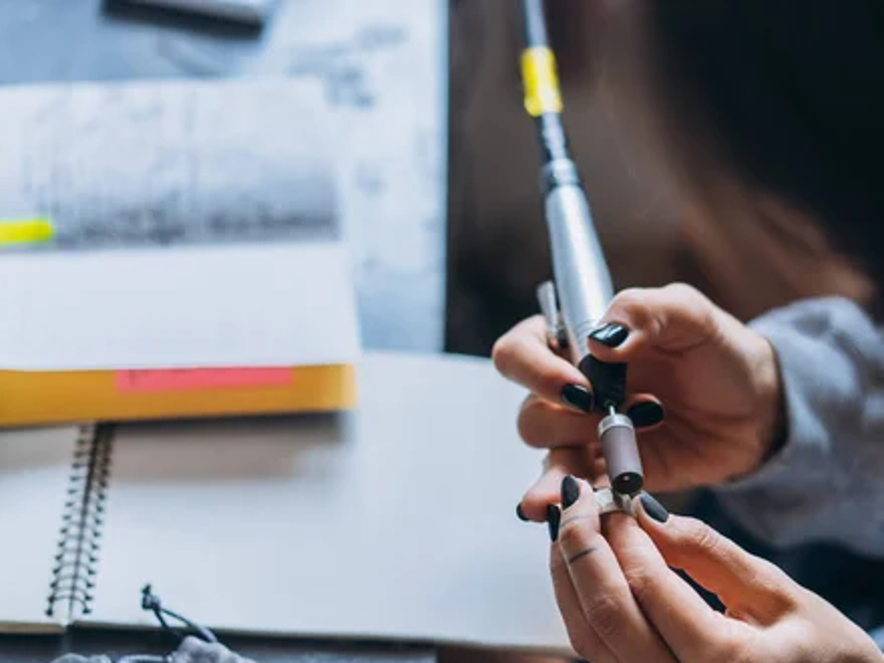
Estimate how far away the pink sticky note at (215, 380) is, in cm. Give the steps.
Endpoints: (115, 381), (293, 376)
Real size ≈ 9.3 cm
Size in pixels = √((293 - 115)² + (381 - 376)²) = 178 px
Focal length ≈ 1210 px
Depth = focal length × real size / size in pixels = 1210 × 9.3 / 178 = 63.2 cm
